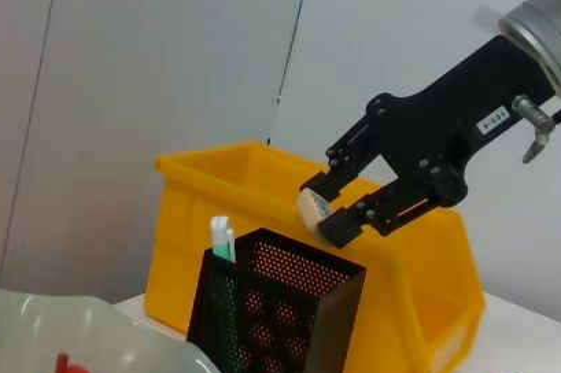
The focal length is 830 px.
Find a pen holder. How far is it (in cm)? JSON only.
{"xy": [273, 311], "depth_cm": 43.1}
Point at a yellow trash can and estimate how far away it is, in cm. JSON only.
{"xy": [387, 369], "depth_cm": 50.6}
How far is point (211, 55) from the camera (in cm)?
76.4
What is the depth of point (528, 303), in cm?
83.3
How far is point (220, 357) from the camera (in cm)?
44.8
